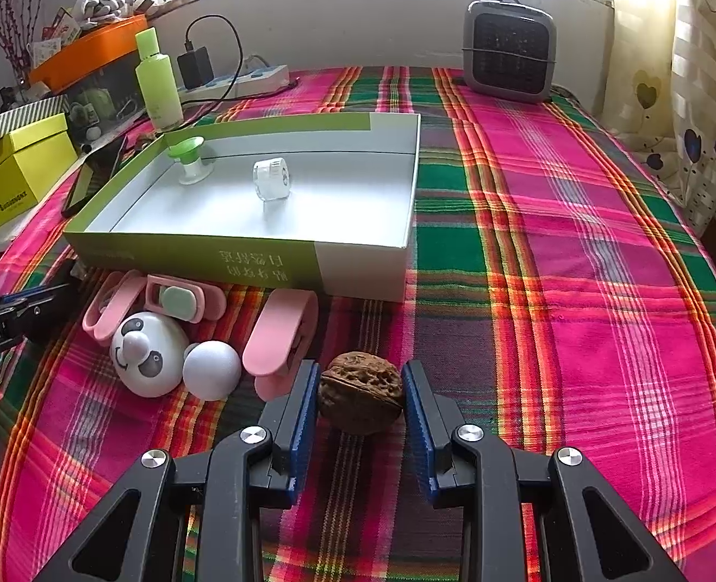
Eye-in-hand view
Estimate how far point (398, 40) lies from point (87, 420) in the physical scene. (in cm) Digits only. 68.0
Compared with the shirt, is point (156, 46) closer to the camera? Not in view.
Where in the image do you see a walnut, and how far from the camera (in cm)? (360, 390), 10.7 centimeters
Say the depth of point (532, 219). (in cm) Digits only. 18.9
